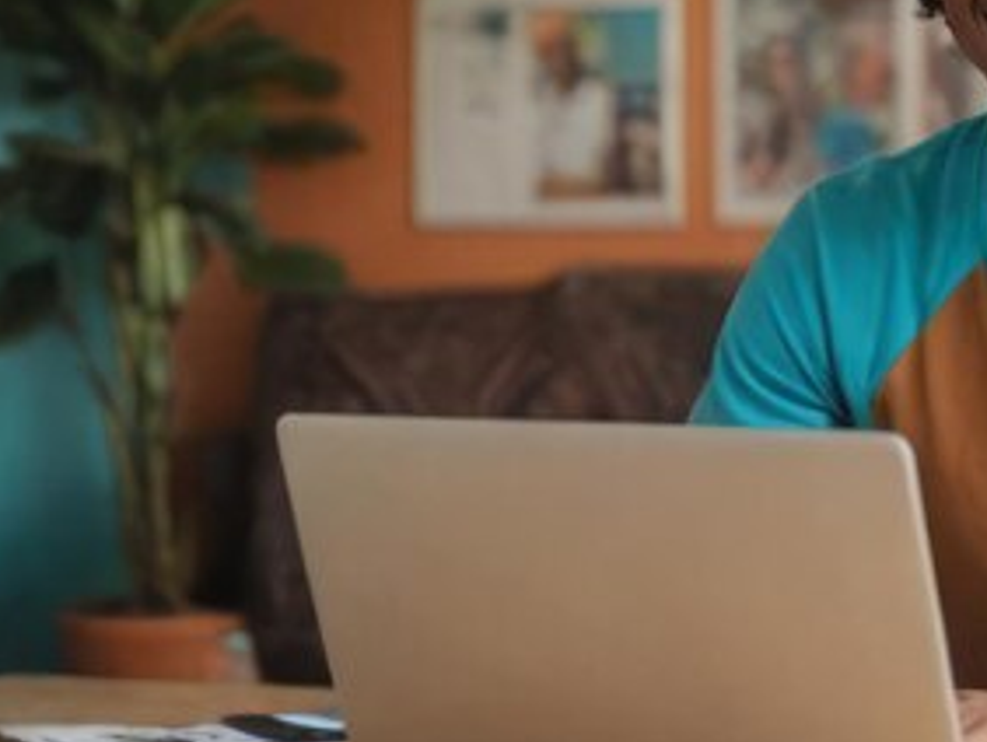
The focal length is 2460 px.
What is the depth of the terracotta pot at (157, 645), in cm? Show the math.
Edges: (62, 645), (249, 645)
True size ≈ 30.9 cm
Size in pixels = 249 - 62 = 187 px
Distance = focal length · true size / size in pixels = 2460 · 30.9 / 187 = 406.5 cm
